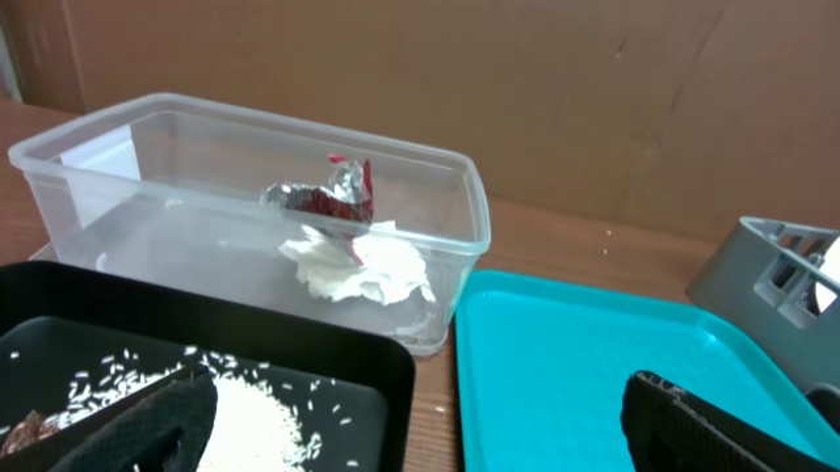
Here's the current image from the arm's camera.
- How far is the black tray at (80, 314) from the end of the gripper fingers?
- 296 mm away.
